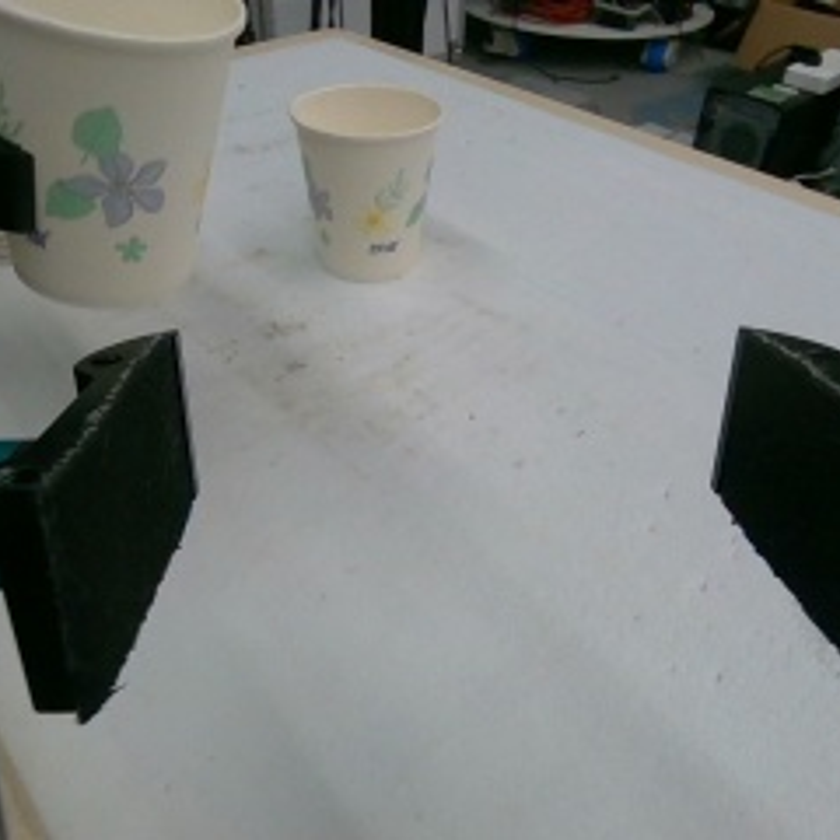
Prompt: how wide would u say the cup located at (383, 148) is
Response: 5.9cm

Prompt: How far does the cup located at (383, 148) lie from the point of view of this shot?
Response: 34.5cm

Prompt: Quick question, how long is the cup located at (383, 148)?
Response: 9.9cm

